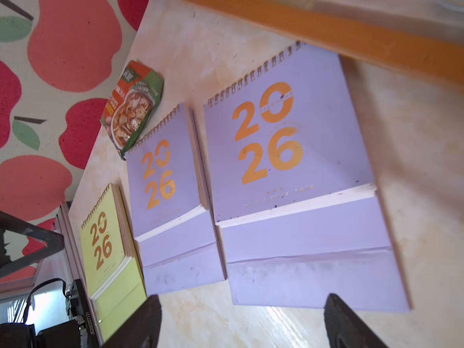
1. Along the approach direction, how far must the gripper still advance to reach the lavender calendars near (291,139) (cm)?
Around 13.6 cm to go.
2. Estimate how far the lavender calendars near (291,139) sits to the left or right of the gripper tips. (Unit: cm)
Roughly 4.6 cm to the right.
